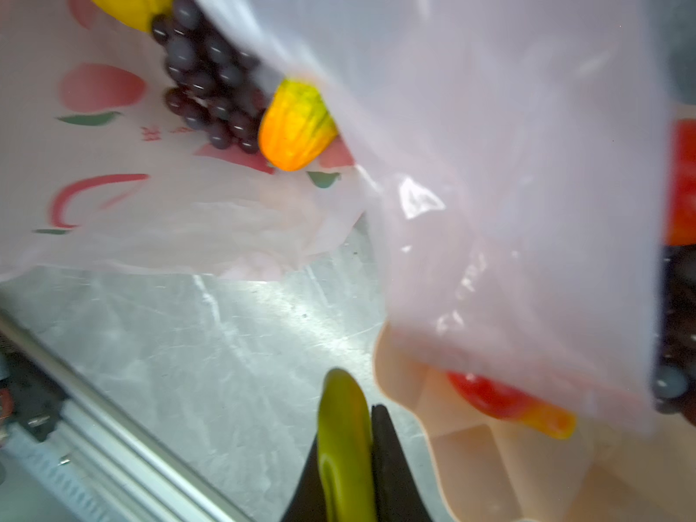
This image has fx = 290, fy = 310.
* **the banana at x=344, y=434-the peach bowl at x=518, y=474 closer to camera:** The banana
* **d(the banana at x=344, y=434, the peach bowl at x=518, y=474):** 7.1 inches
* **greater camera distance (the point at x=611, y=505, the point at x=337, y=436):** The point at x=611, y=505
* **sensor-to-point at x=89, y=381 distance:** 13.0 inches
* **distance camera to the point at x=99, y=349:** 12.6 inches
